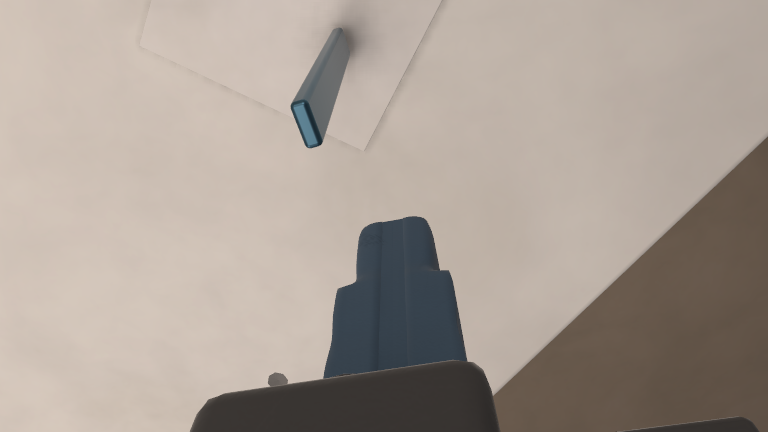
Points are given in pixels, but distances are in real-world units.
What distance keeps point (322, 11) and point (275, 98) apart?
8.9 cm

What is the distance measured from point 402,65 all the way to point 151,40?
0.221 m

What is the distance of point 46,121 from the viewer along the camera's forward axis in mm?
502

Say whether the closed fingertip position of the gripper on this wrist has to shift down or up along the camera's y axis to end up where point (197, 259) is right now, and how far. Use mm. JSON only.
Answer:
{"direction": "down", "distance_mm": 34}

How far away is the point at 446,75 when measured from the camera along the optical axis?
1.565 feet

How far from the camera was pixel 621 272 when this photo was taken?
1.899 ft

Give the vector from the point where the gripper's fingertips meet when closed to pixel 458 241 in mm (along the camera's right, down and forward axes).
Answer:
(74, 14, 403)

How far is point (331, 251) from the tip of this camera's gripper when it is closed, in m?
0.416

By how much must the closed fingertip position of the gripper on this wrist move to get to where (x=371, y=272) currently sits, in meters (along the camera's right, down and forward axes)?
(-0.008, 0.001, -0.029)

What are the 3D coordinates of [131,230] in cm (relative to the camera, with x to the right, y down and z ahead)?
(-26.7, 1.5, 55.9)

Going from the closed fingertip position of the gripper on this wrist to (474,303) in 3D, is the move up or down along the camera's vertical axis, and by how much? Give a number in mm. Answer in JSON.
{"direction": "down", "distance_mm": 86}

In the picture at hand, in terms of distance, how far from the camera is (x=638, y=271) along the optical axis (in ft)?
4.731

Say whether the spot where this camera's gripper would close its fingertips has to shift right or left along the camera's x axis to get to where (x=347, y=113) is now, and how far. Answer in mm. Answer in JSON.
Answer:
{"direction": "left", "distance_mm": 39}

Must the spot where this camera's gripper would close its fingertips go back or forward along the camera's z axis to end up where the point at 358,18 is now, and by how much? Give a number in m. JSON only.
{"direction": "forward", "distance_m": 0.294}

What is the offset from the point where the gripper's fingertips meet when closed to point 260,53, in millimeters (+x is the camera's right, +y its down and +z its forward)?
(-114, -156, 309)

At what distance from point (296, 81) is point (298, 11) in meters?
0.060

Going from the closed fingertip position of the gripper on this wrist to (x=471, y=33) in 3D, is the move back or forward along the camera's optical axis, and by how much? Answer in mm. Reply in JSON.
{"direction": "forward", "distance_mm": 302}

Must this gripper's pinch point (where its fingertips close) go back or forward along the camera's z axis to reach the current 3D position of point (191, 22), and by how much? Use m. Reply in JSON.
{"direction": "forward", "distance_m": 0.297}

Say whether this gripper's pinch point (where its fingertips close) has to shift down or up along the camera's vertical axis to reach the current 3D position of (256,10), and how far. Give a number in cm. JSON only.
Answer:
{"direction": "up", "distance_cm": 18.8}

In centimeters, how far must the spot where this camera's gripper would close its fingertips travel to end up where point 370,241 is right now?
2.0
